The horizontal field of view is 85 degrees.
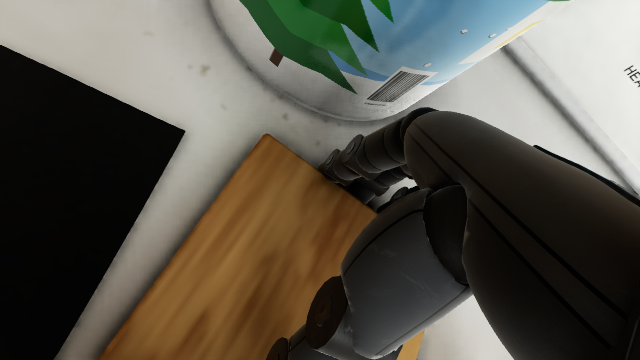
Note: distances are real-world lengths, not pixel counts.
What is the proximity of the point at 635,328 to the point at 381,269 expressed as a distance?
0.162 feet

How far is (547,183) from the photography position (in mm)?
69

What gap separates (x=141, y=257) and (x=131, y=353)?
4.5 cm

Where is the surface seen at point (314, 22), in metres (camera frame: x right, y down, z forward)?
(-0.003, -0.078, 0.174)

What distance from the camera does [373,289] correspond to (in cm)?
9.0

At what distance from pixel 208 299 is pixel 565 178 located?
0.471ft

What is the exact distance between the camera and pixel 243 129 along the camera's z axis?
0.706ft

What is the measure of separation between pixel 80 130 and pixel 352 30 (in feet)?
0.469

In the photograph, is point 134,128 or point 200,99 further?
point 200,99

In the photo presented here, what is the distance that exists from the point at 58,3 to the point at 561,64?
42.0 cm

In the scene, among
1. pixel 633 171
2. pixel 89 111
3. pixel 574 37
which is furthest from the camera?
pixel 633 171

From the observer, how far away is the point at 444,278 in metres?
0.082

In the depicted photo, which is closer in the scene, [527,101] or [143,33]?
[143,33]

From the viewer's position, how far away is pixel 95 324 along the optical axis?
0.155 m

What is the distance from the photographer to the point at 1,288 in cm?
14.5

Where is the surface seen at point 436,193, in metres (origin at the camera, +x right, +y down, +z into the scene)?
(0.030, 0.003, 0.089)

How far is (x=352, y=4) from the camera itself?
0.157 meters

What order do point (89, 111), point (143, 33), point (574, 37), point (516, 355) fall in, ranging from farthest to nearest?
point (574, 37), point (143, 33), point (89, 111), point (516, 355)

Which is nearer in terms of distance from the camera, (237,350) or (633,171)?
(237,350)

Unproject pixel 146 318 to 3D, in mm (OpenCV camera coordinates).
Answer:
(-72, 58, 147)

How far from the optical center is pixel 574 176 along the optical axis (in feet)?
0.234

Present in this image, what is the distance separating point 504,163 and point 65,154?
0.614 ft

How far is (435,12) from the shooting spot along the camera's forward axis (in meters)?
0.151
